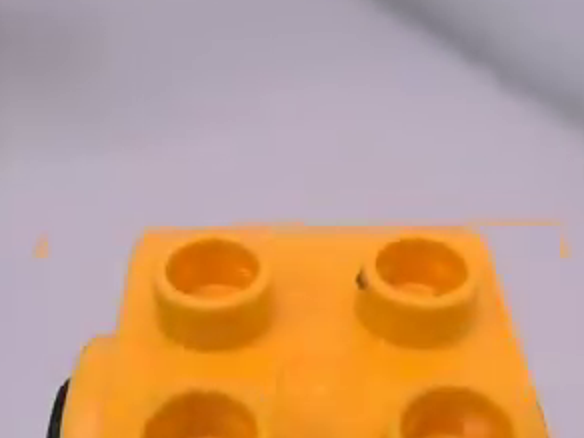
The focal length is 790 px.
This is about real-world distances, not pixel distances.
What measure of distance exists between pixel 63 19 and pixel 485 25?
0.240 m

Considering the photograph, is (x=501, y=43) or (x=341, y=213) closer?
(x=341, y=213)

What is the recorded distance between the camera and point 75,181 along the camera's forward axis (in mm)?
335

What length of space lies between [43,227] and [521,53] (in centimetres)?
29.2

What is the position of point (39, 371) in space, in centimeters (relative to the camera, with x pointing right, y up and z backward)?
(-8.2, -4.9, -25.0)

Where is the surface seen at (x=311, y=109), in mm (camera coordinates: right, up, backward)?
(10, 54, -409)

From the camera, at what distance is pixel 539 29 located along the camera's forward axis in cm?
44.9

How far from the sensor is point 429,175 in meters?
0.376

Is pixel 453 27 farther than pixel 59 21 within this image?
Yes

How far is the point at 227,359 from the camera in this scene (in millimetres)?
74

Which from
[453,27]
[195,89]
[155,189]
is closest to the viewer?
[155,189]

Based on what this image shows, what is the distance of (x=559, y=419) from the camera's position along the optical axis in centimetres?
26.2

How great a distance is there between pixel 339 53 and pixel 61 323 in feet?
0.850

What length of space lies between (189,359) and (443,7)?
45.9cm

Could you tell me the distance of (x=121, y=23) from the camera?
45.6 cm

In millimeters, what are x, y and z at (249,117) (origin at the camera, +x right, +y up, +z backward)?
(-21, 49, -395)

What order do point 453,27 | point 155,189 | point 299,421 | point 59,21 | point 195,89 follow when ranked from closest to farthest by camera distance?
point 299,421 → point 155,189 → point 195,89 → point 59,21 → point 453,27

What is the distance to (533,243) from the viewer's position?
344 mm

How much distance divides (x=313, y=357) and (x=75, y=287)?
22.5 centimetres

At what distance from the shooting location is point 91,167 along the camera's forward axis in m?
0.344

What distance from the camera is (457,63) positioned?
481mm

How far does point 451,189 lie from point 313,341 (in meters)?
0.303
